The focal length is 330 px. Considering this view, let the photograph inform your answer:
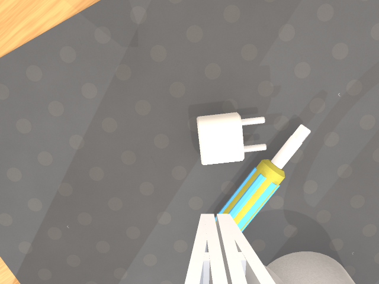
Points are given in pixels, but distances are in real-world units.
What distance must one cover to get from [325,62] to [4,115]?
0.741 ft

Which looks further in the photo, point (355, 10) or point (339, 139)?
point (339, 139)

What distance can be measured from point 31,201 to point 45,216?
15 millimetres

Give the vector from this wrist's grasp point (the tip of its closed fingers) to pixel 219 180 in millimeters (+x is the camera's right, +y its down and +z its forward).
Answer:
(14, 0, 139)

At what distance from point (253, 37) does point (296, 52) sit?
1.21 inches

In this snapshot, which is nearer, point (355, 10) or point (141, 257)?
point (355, 10)

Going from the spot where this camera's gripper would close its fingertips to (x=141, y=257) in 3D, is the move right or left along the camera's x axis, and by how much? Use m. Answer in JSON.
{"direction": "left", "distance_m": 0.046}

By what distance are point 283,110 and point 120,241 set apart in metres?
0.158

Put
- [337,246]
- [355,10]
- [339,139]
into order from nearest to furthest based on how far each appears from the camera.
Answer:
[355,10], [339,139], [337,246]

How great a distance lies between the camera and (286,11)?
0.215 metres

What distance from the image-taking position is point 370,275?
0.265 meters

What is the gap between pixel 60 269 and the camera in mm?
264

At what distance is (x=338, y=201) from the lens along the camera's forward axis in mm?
249

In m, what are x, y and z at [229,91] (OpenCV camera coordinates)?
(0.028, -0.035, 0.228)

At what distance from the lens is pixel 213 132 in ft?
0.698

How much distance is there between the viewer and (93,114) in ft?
0.762

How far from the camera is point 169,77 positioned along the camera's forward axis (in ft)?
0.740

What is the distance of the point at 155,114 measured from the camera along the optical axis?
0.762 feet

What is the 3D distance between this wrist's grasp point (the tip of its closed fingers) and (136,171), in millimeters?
145

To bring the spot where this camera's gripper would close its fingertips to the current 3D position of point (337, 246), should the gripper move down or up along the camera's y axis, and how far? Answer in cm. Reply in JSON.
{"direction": "down", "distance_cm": 5.4}

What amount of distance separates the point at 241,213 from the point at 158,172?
6.7cm

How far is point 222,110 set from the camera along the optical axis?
231mm

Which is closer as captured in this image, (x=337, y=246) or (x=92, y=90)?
(x=92, y=90)

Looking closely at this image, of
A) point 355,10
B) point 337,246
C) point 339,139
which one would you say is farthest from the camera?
point 337,246

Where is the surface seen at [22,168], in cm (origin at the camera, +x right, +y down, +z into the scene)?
(-12.3, 1.9, 24.2)

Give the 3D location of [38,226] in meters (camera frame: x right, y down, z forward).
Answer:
(-0.117, 0.066, 0.255)

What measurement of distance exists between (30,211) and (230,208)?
0.498 ft
